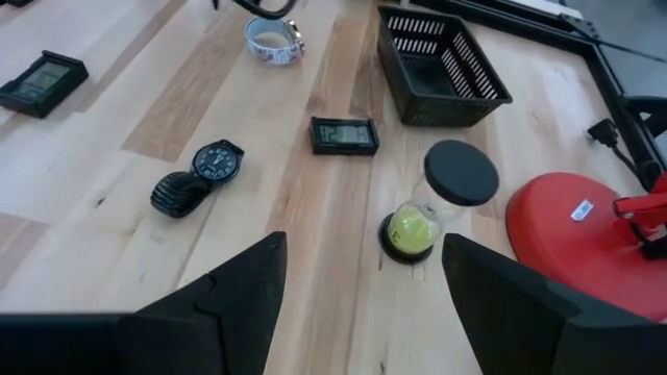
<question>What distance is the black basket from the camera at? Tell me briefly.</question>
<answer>Looks like 17.6 inches.</answer>
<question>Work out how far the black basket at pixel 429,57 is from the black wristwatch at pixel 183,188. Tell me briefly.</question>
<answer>approx 13.9 inches</answer>
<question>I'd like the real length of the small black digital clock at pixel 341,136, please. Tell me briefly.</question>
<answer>I make the small black digital clock at pixel 341,136 about 2.5 inches.</answer>
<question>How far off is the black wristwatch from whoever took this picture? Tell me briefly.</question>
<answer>About 9.6 inches.</answer>
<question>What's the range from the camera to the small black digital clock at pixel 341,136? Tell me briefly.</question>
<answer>Somewhere near 12.6 inches.</answer>
